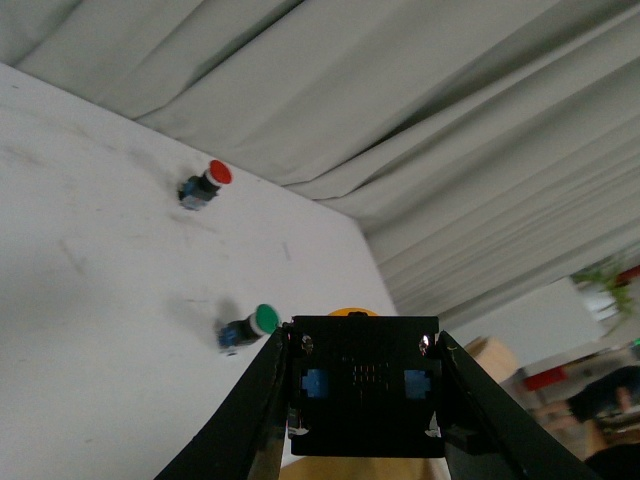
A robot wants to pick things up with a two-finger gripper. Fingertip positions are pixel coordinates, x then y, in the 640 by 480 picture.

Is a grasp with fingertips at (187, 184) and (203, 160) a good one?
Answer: No

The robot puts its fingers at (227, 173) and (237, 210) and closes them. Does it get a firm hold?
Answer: No

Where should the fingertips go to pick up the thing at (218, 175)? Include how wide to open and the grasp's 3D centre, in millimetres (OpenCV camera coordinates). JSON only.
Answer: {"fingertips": [[192, 166], [221, 199]], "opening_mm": 57, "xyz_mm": [-154, -84, 540]}

